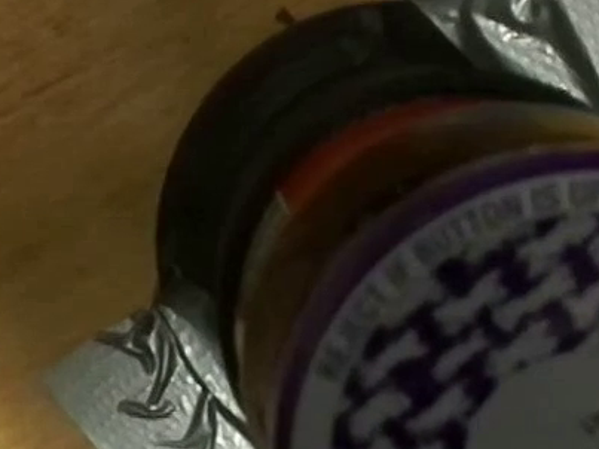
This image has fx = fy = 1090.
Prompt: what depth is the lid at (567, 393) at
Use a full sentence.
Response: The camera is separated from the lid at (567, 393) by 0.120 metres.

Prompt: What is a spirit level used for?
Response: It is used to check whether a surface is level or upright.

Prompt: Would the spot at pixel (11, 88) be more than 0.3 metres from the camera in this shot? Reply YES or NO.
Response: NO

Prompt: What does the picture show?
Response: A dim close-up of a jar with a purple and white patterned lid, beside a dark curved object and silvery tape on a wooden surface.

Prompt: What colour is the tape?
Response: Silvery grey.

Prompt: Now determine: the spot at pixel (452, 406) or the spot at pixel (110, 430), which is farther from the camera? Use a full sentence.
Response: Depth comparison of the spot at pixel (452, 406) and the spot at pixel (110, 430): the farther is the spot at pixel (110, 430).

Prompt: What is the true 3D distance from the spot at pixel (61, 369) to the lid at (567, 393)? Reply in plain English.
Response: Straight-line distance, the spot at pixel (61, 369) to the lid at (567, 393): 0.159 metres.

